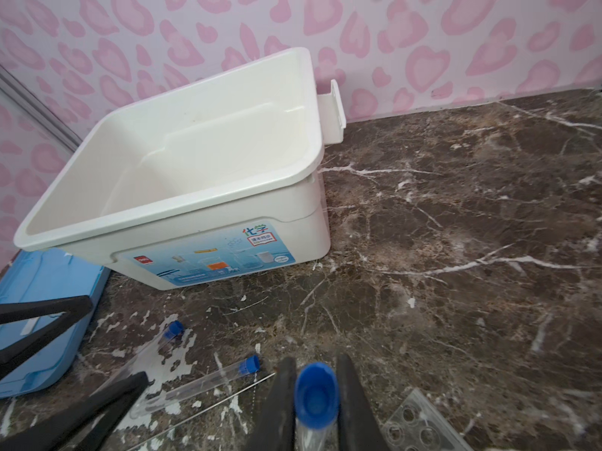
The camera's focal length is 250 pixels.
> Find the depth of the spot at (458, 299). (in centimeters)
About 27.0 cm.
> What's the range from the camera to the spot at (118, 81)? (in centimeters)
About 57.8 cm.
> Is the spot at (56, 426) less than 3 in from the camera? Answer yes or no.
No.
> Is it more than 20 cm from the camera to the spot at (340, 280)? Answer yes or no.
Yes.
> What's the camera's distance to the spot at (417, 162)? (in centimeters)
About 39.4 cm.
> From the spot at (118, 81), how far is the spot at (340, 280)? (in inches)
About 24.9 in.
